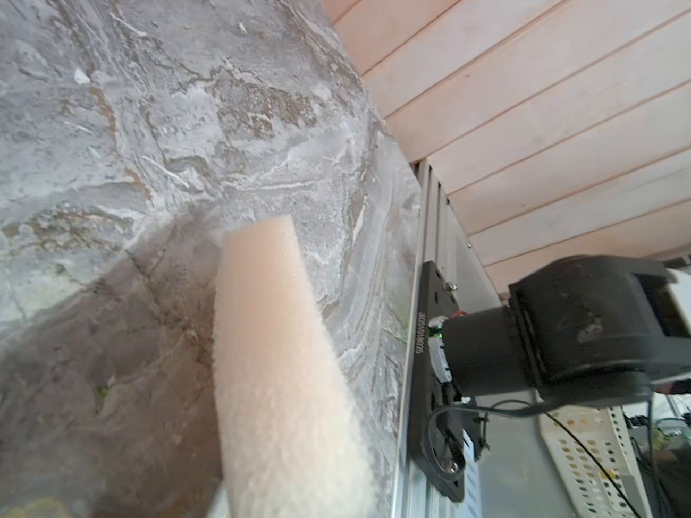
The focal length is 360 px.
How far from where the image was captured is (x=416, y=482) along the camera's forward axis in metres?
0.243

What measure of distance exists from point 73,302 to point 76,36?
0.101 metres

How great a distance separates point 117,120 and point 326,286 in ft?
0.454

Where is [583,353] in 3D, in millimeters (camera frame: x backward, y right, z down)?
(-251, 143, 55)

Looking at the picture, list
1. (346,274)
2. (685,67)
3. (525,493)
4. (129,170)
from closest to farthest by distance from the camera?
1. (129,170)
2. (346,274)
3. (525,493)
4. (685,67)

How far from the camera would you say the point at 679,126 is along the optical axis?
49.7 centimetres

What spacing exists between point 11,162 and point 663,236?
0.714 meters

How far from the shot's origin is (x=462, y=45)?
0.472 m

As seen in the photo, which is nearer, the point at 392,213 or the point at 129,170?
the point at 129,170

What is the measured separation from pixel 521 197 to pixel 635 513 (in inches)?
17.09

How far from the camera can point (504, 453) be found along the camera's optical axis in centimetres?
41.6

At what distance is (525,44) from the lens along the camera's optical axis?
465 mm

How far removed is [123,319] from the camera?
0.346 ft

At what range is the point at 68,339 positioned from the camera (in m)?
0.090

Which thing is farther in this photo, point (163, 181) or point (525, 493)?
point (525, 493)

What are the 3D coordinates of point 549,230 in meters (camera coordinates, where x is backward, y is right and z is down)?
(-0.597, 0.293, -0.038)

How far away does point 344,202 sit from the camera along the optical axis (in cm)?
28.1
